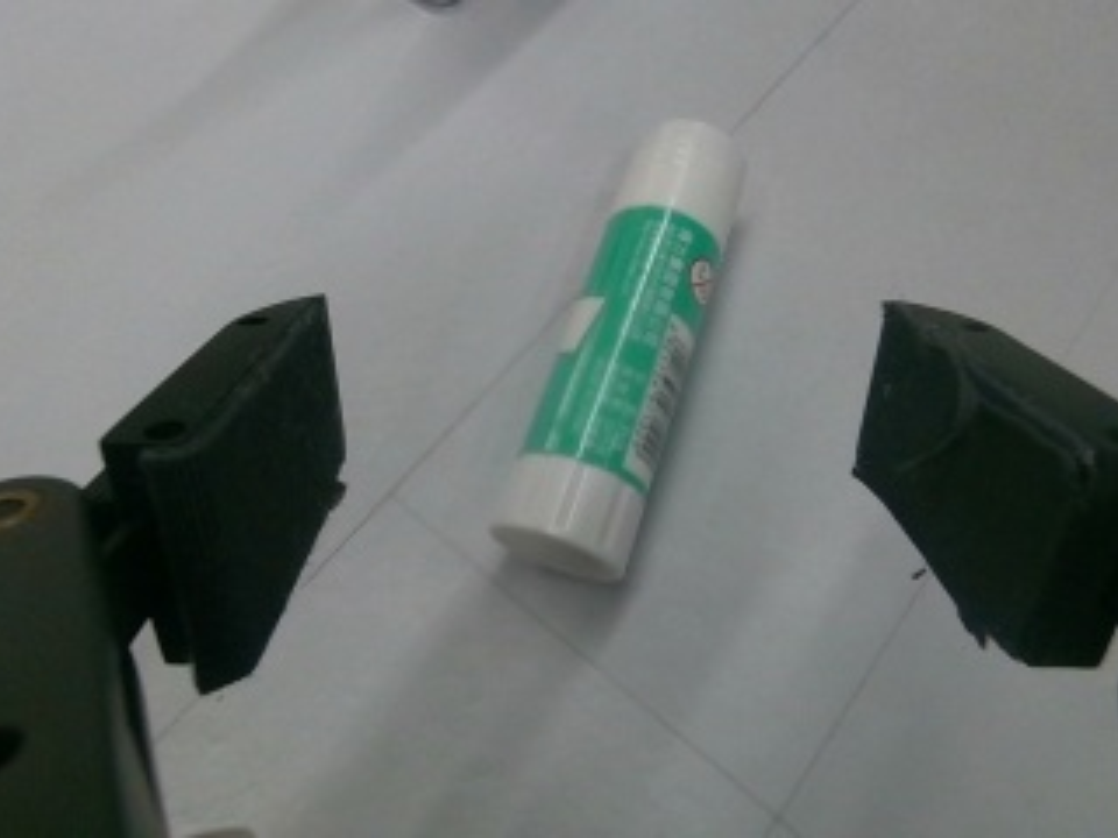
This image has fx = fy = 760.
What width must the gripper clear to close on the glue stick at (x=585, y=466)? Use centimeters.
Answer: 2.4 cm
